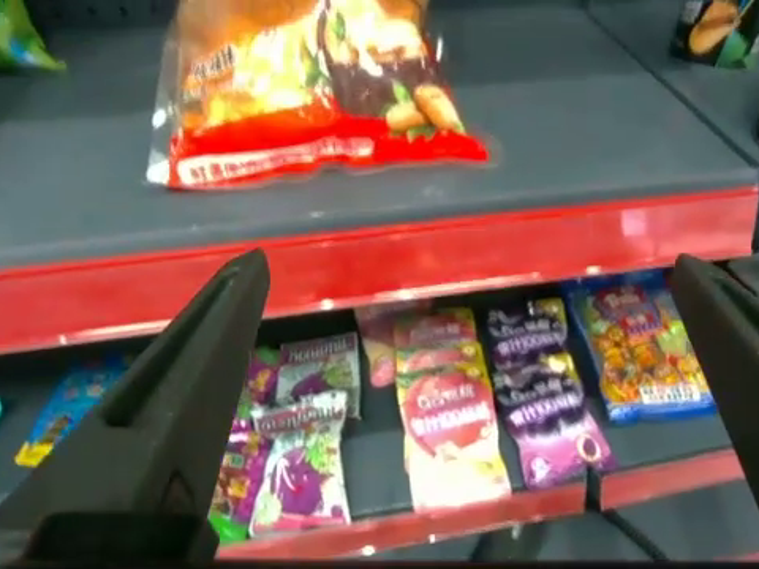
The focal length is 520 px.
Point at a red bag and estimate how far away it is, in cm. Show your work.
Position in the image: (309, 97)
Opposite edges: (158, 94), (451, 94)
Apparent size = 451 - 158 = 293 px
Actual size ≈ 16.5 cm
Distance from the camera = focal length × actual size / apparent size = 520 × 16.5 / 293 = 29.3 cm
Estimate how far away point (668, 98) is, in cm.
36.1
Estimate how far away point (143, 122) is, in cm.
33.1
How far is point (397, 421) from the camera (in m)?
0.648
